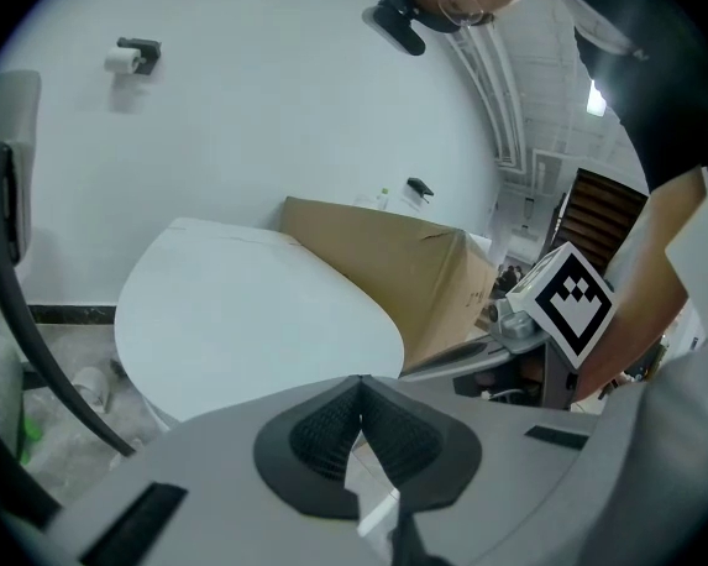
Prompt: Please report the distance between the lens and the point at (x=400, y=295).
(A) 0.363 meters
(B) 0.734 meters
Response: (A) 0.363 meters

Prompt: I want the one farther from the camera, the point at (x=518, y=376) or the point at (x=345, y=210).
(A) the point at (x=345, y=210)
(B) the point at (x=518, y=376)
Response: (A) the point at (x=345, y=210)

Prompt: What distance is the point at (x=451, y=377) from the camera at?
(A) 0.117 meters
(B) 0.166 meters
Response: (A) 0.117 meters

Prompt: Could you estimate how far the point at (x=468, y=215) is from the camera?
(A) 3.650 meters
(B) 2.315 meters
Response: (B) 2.315 meters

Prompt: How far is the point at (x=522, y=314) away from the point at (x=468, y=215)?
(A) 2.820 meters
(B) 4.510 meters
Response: (A) 2.820 meters

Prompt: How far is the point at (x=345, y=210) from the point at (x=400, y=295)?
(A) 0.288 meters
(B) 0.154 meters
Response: (A) 0.288 meters

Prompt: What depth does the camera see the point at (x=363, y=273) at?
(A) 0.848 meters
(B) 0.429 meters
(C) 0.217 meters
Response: (B) 0.429 meters

